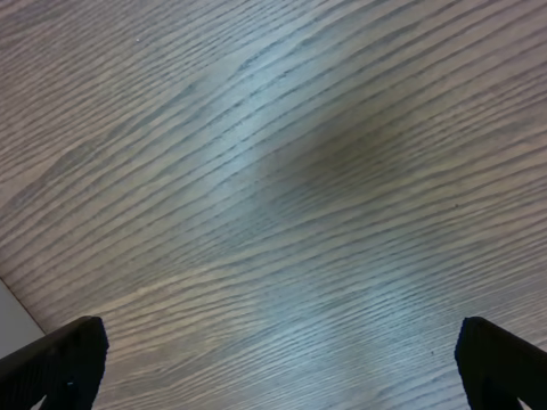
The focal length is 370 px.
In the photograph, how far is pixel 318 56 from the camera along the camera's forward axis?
241 mm

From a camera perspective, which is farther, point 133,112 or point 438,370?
point 438,370

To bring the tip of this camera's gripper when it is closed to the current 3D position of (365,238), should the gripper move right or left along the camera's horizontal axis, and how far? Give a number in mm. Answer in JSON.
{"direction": "right", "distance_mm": 67}

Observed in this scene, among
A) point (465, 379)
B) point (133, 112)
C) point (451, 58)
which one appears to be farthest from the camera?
point (133, 112)

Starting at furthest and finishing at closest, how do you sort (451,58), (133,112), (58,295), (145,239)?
(58,295) > (145,239) > (133,112) > (451,58)

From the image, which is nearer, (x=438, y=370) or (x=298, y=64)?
(x=298, y=64)

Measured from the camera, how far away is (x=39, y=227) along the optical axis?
292 millimetres

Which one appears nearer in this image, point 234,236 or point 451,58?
point 451,58

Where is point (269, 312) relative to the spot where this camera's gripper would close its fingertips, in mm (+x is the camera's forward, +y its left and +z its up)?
(202, 4, -52)

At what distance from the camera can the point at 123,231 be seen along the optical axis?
28.7cm

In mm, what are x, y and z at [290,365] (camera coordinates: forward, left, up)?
(309, -14, -134)

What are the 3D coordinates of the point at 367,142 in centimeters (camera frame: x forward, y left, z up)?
(25.4, -6.5, 4.3)

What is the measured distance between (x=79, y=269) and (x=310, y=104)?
0.737 feet

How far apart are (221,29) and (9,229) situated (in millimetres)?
229

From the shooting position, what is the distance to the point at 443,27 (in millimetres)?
230

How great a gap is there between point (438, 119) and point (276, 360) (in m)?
0.226

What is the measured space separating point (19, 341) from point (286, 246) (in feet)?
0.749

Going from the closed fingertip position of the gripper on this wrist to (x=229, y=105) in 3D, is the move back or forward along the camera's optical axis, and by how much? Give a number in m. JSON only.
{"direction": "forward", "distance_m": 0.159}

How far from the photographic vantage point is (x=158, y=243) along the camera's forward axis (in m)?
0.288

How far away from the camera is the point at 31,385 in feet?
0.229

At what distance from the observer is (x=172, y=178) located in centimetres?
27.2

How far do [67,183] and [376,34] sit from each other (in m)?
0.245

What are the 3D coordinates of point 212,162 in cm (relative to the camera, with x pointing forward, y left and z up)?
(26.6, 4.4, 3.1)

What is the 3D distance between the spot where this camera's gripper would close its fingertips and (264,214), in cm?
18.2

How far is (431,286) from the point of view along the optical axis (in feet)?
0.916

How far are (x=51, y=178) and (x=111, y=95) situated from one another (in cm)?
8.1

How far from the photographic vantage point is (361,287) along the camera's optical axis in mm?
284
